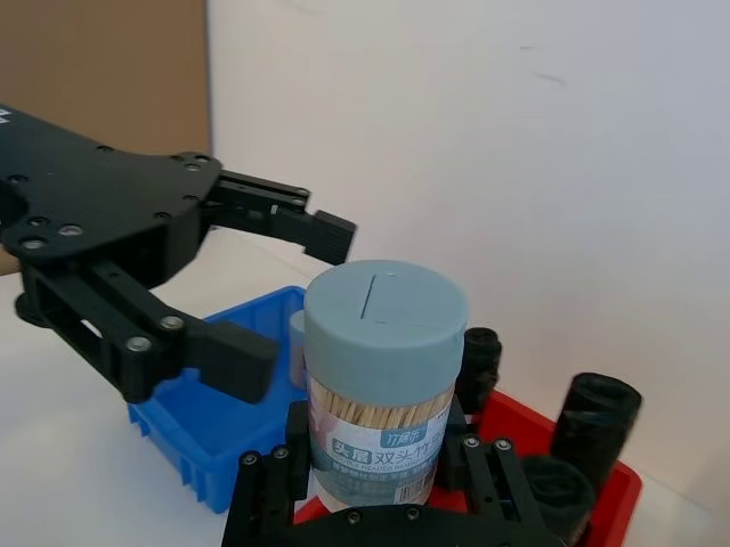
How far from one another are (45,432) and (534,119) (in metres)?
0.557

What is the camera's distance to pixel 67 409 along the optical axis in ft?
1.470

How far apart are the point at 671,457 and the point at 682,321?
0.472 ft

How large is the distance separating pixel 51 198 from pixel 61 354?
479mm

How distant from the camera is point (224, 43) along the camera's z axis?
0.717 metres

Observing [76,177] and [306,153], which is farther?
[306,153]

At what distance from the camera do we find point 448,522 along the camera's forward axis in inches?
4.22

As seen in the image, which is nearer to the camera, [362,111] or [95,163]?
[95,163]

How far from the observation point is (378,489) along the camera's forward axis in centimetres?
13.1

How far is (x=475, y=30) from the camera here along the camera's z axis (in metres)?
0.449

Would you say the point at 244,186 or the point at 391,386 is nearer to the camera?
the point at 391,386

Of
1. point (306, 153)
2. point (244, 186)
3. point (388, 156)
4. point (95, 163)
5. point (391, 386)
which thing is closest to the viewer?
point (391, 386)

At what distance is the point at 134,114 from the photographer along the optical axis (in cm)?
70.3

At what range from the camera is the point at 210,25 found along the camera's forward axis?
0.728 metres

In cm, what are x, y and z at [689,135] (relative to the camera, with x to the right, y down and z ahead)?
(26.2, -11.2, 35.7)

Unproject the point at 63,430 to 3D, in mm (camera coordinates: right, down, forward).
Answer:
(-287, 150, 426)

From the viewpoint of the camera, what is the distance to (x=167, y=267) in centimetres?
14.9

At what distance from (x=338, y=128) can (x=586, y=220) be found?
0.339m

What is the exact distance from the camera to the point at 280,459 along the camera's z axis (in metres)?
0.139

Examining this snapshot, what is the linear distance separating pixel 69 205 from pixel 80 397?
16.49 inches

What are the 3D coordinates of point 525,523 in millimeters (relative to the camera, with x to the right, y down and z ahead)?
(42, 65, 116)

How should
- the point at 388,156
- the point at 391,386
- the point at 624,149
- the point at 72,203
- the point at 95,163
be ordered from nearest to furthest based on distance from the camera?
the point at 391,386, the point at 72,203, the point at 95,163, the point at 624,149, the point at 388,156

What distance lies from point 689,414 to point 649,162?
0.235 metres
